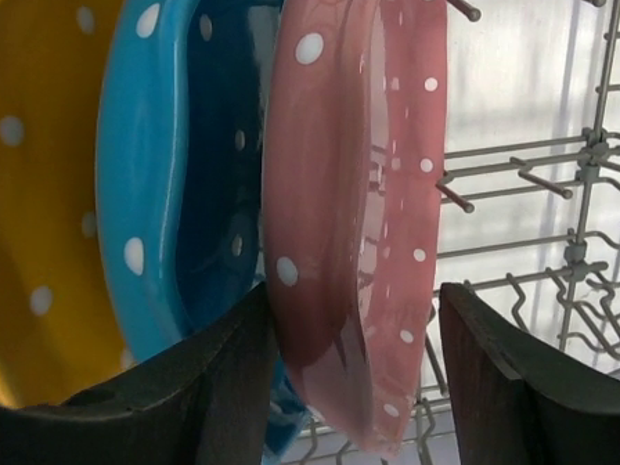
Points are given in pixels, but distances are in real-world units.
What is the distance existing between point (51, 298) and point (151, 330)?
0.049 m

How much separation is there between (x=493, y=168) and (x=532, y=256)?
3.31 inches

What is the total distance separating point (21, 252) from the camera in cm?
14.4

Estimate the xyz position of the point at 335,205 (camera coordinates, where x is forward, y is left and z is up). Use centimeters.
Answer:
(10.7, -0.5, 0.5)

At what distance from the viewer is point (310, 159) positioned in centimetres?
10.9

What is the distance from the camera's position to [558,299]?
37.3 cm

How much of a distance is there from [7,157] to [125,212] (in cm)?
4.3

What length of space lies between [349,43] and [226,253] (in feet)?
0.284

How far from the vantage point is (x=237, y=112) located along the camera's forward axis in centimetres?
17.3

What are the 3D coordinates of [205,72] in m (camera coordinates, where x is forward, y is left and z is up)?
(0.155, 0.029, 0.045)

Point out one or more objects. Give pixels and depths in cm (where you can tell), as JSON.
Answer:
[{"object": "blue plate", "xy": [193, 123]}, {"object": "far-end pink plate", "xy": [359, 123], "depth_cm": 10.2}, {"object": "orange-yellow plate", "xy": [14, 151], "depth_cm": 14.0}]

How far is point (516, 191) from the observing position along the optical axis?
0.338m

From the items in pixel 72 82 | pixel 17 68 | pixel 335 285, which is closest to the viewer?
pixel 335 285

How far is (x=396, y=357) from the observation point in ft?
0.784

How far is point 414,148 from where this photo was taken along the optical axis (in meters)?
0.257

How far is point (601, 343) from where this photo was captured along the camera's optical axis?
15.50 inches

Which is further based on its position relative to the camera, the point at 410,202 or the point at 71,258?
the point at 410,202

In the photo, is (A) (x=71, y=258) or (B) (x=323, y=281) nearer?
(B) (x=323, y=281)
